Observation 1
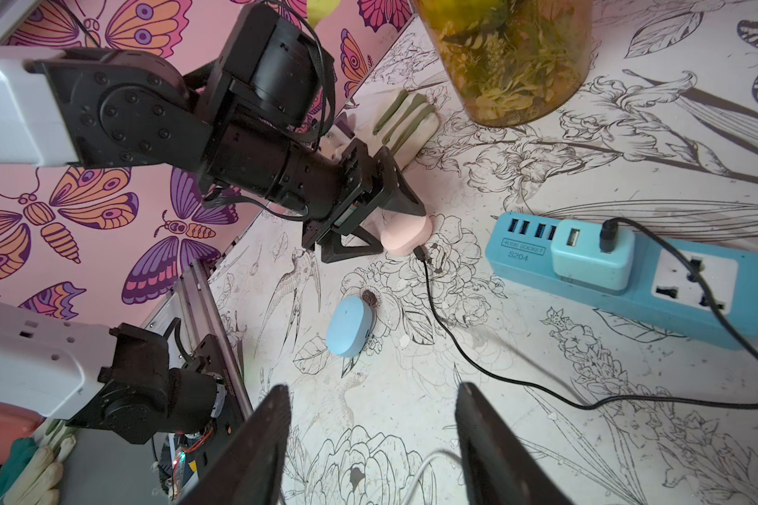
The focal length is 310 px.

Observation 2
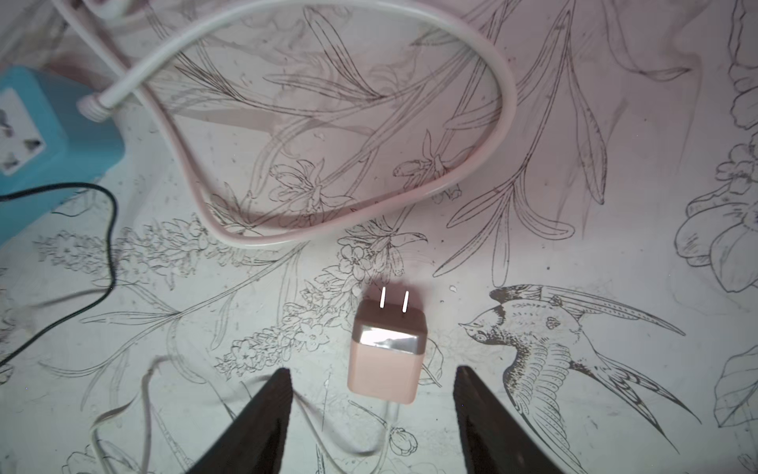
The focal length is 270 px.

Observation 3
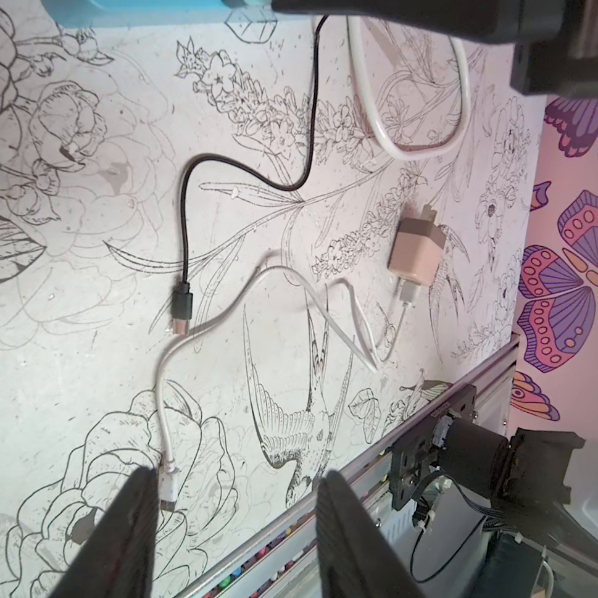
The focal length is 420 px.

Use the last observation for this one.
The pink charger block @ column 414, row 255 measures 4.0 centimetres across.
